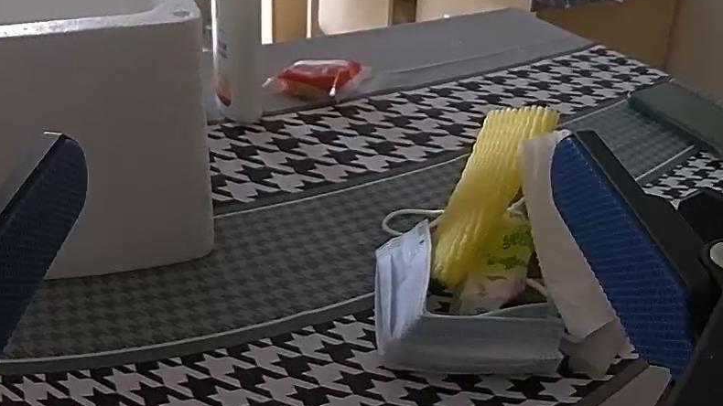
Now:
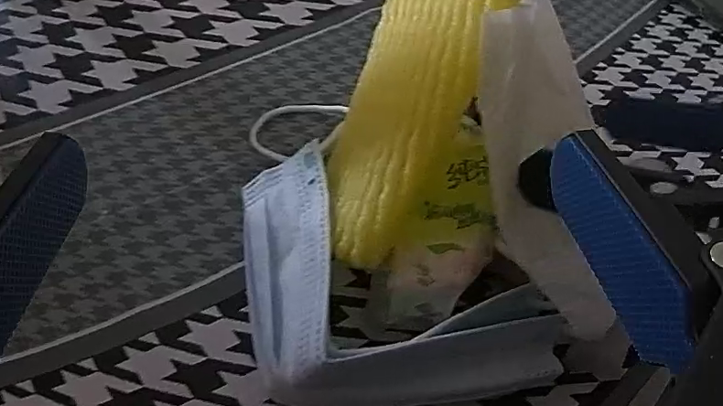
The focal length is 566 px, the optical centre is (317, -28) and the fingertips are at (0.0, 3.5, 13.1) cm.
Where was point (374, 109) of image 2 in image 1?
[461, 201]
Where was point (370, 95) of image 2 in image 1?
[460, 194]
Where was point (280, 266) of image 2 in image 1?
[397, 288]
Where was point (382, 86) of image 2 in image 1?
[467, 189]
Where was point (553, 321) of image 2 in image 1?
[559, 325]
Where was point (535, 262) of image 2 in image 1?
[553, 286]
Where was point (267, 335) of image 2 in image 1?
[386, 326]
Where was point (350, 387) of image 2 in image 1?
[425, 345]
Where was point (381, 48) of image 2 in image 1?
[469, 168]
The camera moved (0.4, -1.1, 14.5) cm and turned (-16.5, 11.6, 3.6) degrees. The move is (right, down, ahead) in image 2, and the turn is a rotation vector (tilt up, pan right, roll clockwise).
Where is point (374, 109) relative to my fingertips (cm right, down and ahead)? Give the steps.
Same point in image 1: (461, 201)
Lens distortion: too large to triangulate
Depth ≈ 17.7 cm
Right of the camera = (x − centre x) × depth / focal length = (374 − 317) × 17.7 / 566 = 1.8 cm
Down from the camera = (y − centre y) × depth / focal length = (109 − (-28)) × 17.7 / 566 = 4.3 cm
From the fingertips = (right, down, depth) − fingertips = (1.8, 4.3, 17.7) − (0.0, 3.5, 13.1) = (1.8, 0.8, 4.6) cm
Between the fingers? no
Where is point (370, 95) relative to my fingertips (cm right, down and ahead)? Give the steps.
Same point in image 1: (460, 194)
Lens distortion: too large to triangulate
Depth ≈ 18.3 cm
Right of the camera = (x − centre x) × depth / focal length = (370 − 317) × 18.3 / 566 = 1.7 cm
Down from the camera = (y − centre y) × depth / focal length = (95 − (-28)) × 18.3 / 566 = 4.0 cm
From the fingertips = (right, down, depth) − fingertips = (1.7, 4.0, 18.3) − (0.0, 3.5, 13.1) = (1.7, 0.5, 5.2) cm
Between the fingers? no
